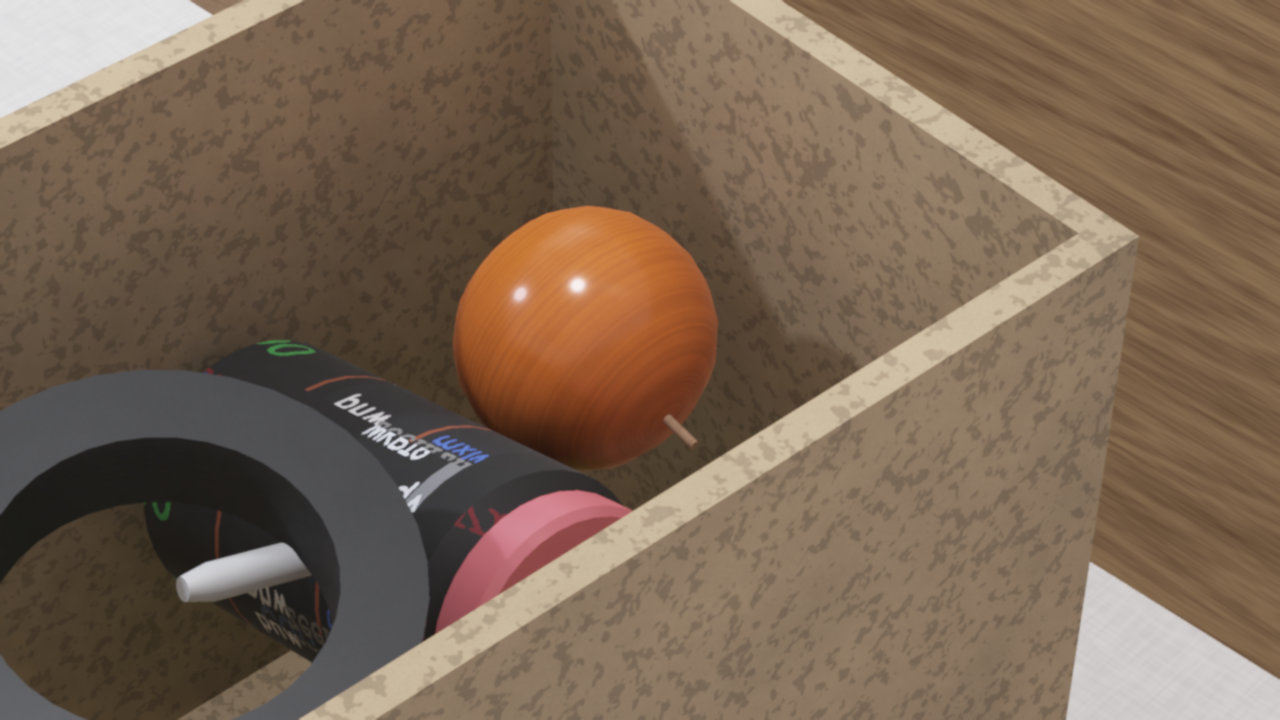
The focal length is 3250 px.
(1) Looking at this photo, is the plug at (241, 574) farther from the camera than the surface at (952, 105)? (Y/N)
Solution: N.
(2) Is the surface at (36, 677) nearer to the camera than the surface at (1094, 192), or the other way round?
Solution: The surface at (36, 677).
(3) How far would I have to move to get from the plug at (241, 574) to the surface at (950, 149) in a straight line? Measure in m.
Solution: Roughly 0.187 m.
